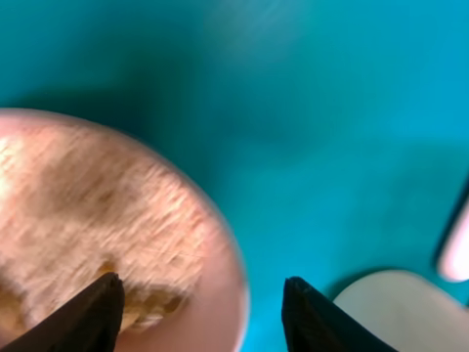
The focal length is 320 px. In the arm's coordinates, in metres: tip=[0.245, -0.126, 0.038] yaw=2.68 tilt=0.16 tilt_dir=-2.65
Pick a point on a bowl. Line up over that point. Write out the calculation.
Bowl: at (228, 258)
Going straight down, the gripper lands at: (194, 238)
Gap right in the picture ≈ 0.013 m
Gap up in the picture ≈ -0.008 m
Picture right, in the arm's axes = (cos(yaw), sin(yaw)) = (cos(2.68), sin(2.68)) = (-0.895, 0.445)
Picture up, in the arm's axes = (-sin(yaw), cos(yaw)) = (-0.445, -0.895)
Move = gap right × picture right + gap up × picture up = 0.013 × (-0.895, 0.445) + (-0.008) × (-0.445, -0.895) = (-0.008, 0.013) m
New position = tip + move = (0.245, -0.126) + (-0.008, 0.013) = (0.237, -0.113) m
Length of the move = √((-0.008)² + 0.013²) = 0.015 m
Already lined up (within 0.02 m)? 0.015 < 0.02, so yes
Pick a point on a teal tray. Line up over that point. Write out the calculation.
Teal tray: at (311, 117)
Going straight down, the gripper lands at: (194, 238)
Gap right in the picture ≈ 0.047 m
Gap up in the picture ≈ 0.045 m
Picture right, in the arm's axes = (cos(yaw), sin(yaw)) = (cos(2.68), sin(2.68)) = (-0.895, 0.445)
Picture up, in the arm's axes = (-sin(yaw), cos(yaw)) = (-0.445, -0.895)
Move = gap right × picture right + gap up × picture up = 0.047 × (-0.895, 0.445) + 0.045 × (-0.445, -0.895) = (-0.062, -0.019) m
New position = tip + move = (0.245, -0.126) + (-0.062, -0.019) = (0.183, -0.145) m
Length of the move = √((-0.062)² + (-0.019)²) = 0.065 m
Already lined up (within 0.02 m)? 0.065 ≥ 0.02, so no
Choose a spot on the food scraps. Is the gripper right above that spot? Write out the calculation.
Food scraps: at (67, 209)
Going straight down, the gripper lands at: (194, 238)
Gap right in the picture ≈ -0.046 m
Gap up in the picture ≈ 0.015 m
Picture right, in the arm's axes = (cos(yaw), sin(yaw)) = (cos(2.68), sin(2.68)) = (-0.895, 0.445)
Picture up, in the arm's axes = (-sin(yaw), cos(yaw)) = (-0.445, -0.895)
Move = gap right × picture right + gap up × picture up = -0.046 × (-0.895, 0.445) + 0.015 × (-0.445, -0.895) = (0.034, -0.034) m
New position = tip + move = (0.245, -0.126) + (0.034, -0.034) = (0.279, -0.160) m
Length of the move = √(0.034² + (-0.034)²) = 0.048 m
Lined up (within 0.02 m)? 0.048 ≥ 0.02, so no
